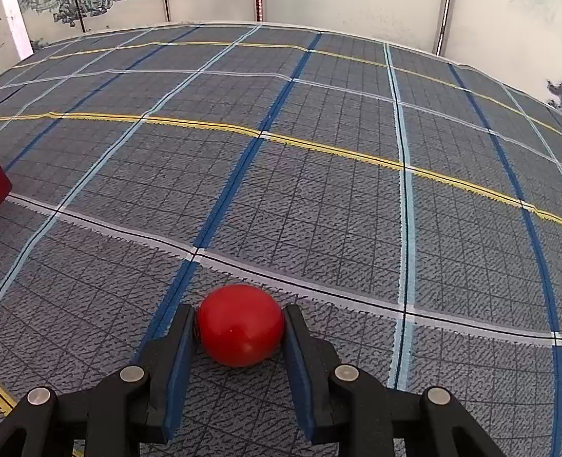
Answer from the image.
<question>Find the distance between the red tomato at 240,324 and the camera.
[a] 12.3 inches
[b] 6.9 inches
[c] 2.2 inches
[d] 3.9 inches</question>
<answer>[d] 3.9 inches</answer>
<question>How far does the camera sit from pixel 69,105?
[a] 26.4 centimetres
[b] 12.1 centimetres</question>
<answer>[a] 26.4 centimetres</answer>
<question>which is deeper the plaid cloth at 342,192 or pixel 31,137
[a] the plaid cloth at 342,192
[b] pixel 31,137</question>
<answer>[b] pixel 31,137</answer>
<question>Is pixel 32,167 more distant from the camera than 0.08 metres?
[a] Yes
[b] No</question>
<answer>[a] Yes</answer>
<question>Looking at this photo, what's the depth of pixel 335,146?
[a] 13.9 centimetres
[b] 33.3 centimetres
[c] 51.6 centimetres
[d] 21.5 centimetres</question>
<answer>[d] 21.5 centimetres</answer>
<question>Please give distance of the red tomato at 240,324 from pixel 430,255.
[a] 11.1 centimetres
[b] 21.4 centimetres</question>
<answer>[a] 11.1 centimetres</answer>
